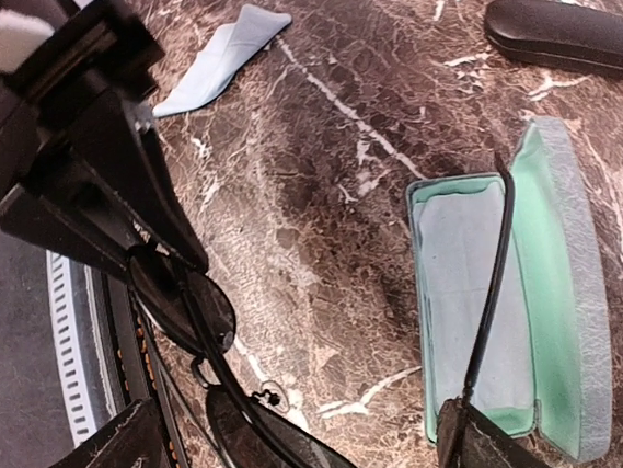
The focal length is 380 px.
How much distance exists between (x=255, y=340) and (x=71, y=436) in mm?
214

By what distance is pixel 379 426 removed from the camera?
209 mm

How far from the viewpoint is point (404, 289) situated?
23.0 centimetres

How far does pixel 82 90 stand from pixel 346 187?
193 mm

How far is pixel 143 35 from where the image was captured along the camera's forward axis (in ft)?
0.347

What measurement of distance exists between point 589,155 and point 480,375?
17.3 cm

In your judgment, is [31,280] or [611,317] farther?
[31,280]

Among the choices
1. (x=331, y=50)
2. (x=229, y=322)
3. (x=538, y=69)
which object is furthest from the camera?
(x=331, y=50)

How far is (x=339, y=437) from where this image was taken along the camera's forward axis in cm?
21.3

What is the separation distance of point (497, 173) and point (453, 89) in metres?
0.077

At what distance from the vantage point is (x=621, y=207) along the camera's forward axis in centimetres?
20.0

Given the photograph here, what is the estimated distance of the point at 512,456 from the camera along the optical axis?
6.2 centimetres

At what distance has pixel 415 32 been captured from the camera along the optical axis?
0.939ft

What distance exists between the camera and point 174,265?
135 millimetres

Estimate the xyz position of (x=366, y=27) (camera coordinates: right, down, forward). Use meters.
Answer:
(0.051, -0.185, 0.302)

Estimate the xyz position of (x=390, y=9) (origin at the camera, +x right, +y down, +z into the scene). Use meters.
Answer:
(0.075, -0.207, 0.301)

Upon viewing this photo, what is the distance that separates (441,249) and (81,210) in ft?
0.641

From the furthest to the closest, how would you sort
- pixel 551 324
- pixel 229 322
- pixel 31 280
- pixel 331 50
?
pixel 31 280 → pixel 331 50 → pixel 551 324 → pixel 229 322

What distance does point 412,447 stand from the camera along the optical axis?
0.653 ft

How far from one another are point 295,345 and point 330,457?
0.144 meters

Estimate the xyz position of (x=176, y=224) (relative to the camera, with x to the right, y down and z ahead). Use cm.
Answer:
(-4.9, -0.4, 13.0)

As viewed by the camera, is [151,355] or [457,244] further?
[151,355]

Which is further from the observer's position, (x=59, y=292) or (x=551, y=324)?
(x=59, y=292)
